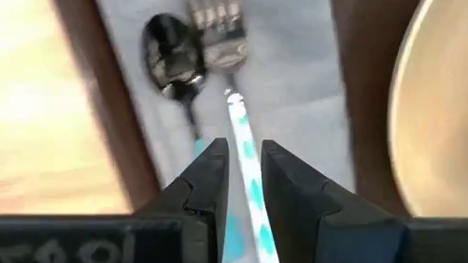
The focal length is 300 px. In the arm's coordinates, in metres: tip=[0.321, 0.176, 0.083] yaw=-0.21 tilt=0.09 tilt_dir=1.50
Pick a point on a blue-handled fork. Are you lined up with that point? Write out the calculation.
Blue-handled fork: at (219, 24)
Where the gripper would land: (240, 104)
Error right in the picture ≈ -0.013 m
Error up in the picture ≈ 0.045 m
Picture right, in the arm's axes = (cos(yaw), sin(yaw)) = (cos(-0.21), sin(-0.21)) = (0.978, -0.208)
Picture up, in the arm's axes = (-sin(yaw), cos(yaw)) = (0.208, 0.978)
Move = error right × picture right + error up × picture up = -0.013 × (0.978, -0.208) + 0.045 × (0.208, 0.978) = (-0.003, 0.047) m
New position = tip + move = (0.321, 0.176) + (-0.003, 0.047) = (0.318, 0.223) m
Distance to move = √((-0.003)² + 0.047²) = 0.047 m
Lined up (within 0.02 m)? 0.047 ≥ 0.02, so no
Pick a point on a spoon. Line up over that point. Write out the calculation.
Spoon: at (172, 58)
Where the gripper would land: (240, 104)
Error right in the picture ≈ -0.038 m
Error up in the picture ≈ 0.028 m
Picture right, in the arm's axes = (cos(yaw), sin(yaw)) = (cos(-0.21), sin(-0.21)) = (0.978, -0.208)
Picture up, in the arm's axes = (-sin(yaw), cos(yaw)) = (0.208, 0.978)
Move = error right × picture right + error up × picture up = -0.038 × (0.978, -0.208) + 0.028 × (0.208, 0.978) = (-0.031, 0.035) m
New position = tip + move = (0.321, 0.176) + (-0.031, 0.035) = (0.290, 0.211) m
Distance to move = √((-0.031)² + 0.035²) = 0.047 m
Lined up to begin with (within 0.02 m)? 0.047 ≥ 0.02, so no
